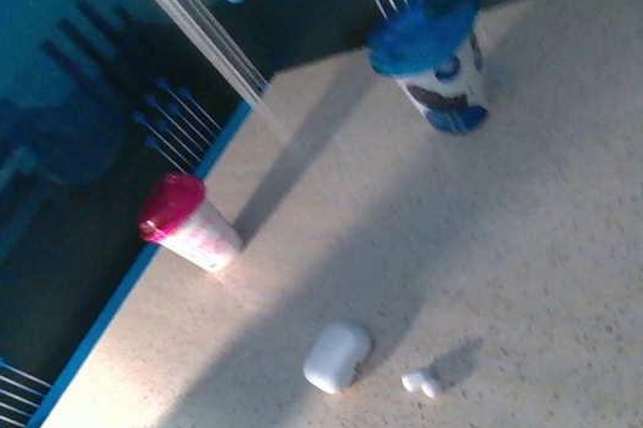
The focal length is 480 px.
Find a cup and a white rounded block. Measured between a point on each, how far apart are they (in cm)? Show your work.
Cup: pixel (177, 218), depth ~ 53.5 cm
White rounded block: pixel (342, 346), depth ~ 38.0 cm
Gap across the image ~ 20.0 cm
Depth gap = 53.5 - 38.0 = 15.5 cm
Total distance = sqrt(gap across the image**2 + depth gap**2) = sqrt(20.0**2 + 15.5**2) = 25.3 cm
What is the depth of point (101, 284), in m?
0.799
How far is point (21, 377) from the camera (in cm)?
74.6
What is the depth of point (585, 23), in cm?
42.5
